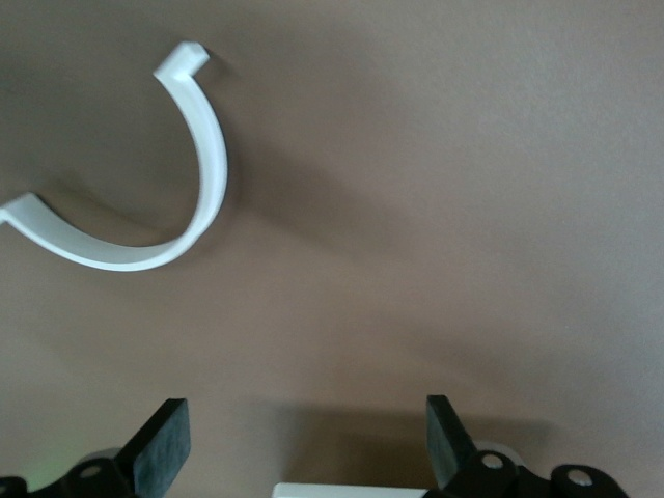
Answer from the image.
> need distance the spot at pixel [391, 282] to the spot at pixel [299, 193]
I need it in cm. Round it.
10
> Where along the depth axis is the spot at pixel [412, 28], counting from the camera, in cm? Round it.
23
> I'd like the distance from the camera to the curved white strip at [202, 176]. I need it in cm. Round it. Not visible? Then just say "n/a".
26
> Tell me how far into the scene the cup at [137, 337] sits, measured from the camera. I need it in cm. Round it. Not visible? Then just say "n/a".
n/a
